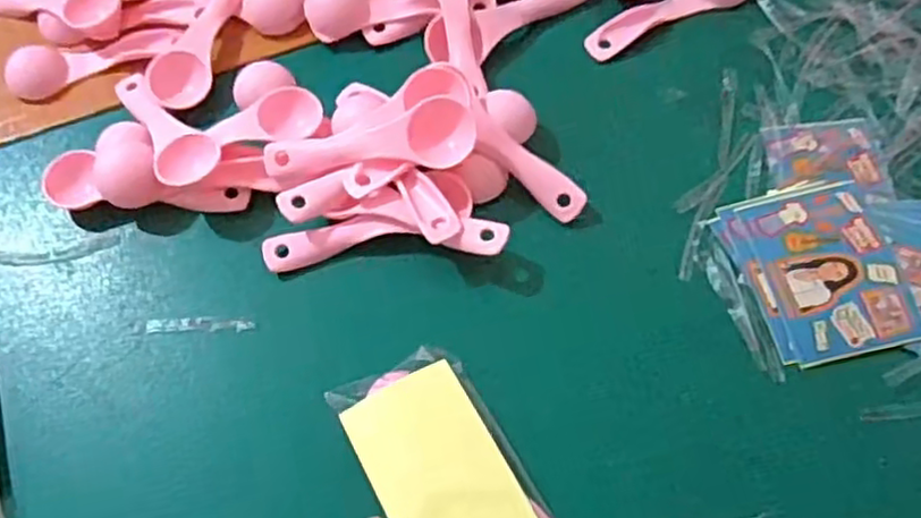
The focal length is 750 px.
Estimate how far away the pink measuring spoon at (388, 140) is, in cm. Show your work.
Opposite edges: (268, 171), (476, 126)
True size across the view ≈ 11.3 cm
Apparent size = √((476 - 268)² + (171 - 126)²) = 213 px
Distance = focal length × true size / apparent size = 750 × 11.3 / 213 = 39.8 cm
